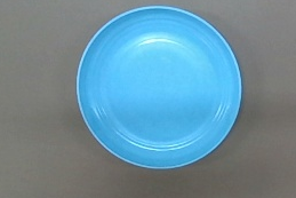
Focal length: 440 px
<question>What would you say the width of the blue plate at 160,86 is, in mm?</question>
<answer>199 millimeters</answer>
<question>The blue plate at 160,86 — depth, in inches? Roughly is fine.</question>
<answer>21 inches</answer>
